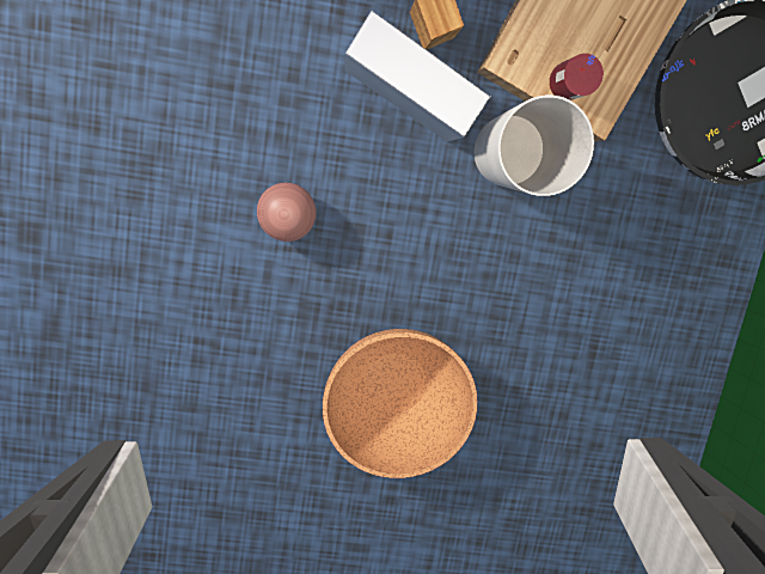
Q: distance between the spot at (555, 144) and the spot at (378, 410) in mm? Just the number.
251
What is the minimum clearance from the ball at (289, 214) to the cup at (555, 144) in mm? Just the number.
126
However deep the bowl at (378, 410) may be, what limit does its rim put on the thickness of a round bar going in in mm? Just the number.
109
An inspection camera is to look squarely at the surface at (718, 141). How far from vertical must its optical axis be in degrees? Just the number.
0
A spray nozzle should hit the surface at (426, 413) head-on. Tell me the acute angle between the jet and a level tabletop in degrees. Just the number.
52
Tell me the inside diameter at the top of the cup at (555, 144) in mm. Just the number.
59
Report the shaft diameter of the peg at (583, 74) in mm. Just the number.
27
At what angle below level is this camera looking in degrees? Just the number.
77
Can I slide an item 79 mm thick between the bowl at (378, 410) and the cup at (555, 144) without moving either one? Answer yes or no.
Yes.
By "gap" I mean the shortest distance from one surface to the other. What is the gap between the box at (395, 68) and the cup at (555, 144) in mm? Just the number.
14
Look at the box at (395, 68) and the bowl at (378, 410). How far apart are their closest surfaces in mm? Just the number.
140
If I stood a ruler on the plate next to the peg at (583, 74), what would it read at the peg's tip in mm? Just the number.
28
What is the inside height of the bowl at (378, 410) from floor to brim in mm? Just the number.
47
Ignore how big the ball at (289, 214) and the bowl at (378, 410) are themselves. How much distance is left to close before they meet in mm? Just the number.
87
